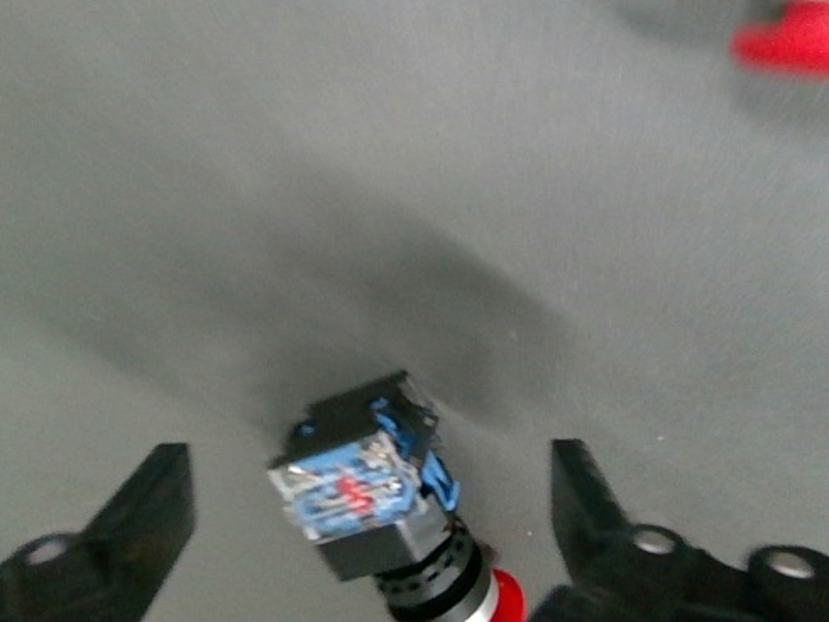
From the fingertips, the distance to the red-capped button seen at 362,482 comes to 1.2 centimetres.
